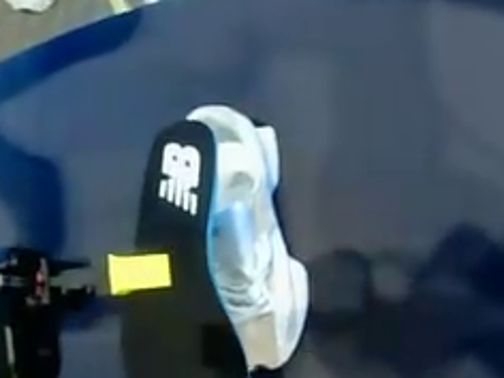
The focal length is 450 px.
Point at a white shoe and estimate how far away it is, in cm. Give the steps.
Pixel: (259, 278)
Edges: (222, 107), (279, 366)
Size in pixels = sqrt((279 - 222)^2 + (366 - 107)^2) = 265 px
Physical size ≈ 27.1 cm
Depth = focal length * physical size / size in pixels = 450 * 27.1 / 265 = 46.0 cm
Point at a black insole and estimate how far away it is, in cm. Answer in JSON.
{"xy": [182, 353], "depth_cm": 29.7}
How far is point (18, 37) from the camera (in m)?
1.885
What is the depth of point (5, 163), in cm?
71.4
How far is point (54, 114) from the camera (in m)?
0.680
